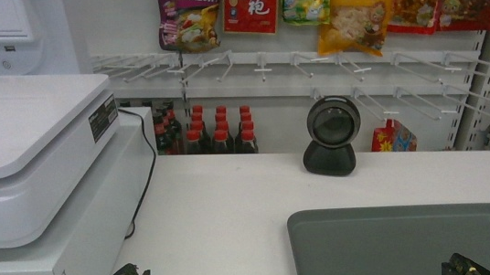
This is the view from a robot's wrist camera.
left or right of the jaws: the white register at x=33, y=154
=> left
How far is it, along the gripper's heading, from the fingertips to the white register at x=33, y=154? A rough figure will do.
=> 8 inches
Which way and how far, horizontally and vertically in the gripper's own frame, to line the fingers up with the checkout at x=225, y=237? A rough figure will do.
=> 2 inches to the left, 10 inches down
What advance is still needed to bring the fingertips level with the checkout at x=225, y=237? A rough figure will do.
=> 13 inches
